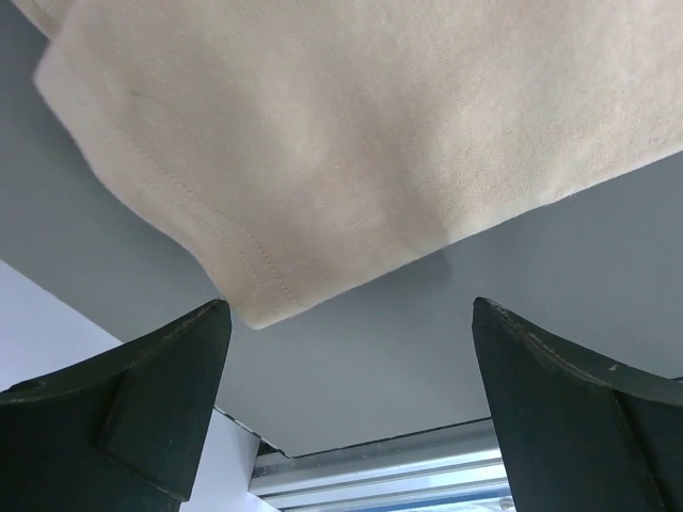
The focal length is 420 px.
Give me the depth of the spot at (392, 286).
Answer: About 0.169 meters.
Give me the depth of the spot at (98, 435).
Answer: About 0.074 meters.
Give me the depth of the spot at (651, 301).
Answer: About 0.163 meters.
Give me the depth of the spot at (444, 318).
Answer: About 0.180 meters.
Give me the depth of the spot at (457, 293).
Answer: About 0.169 meters.
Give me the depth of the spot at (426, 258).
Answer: About 0.158 meters.
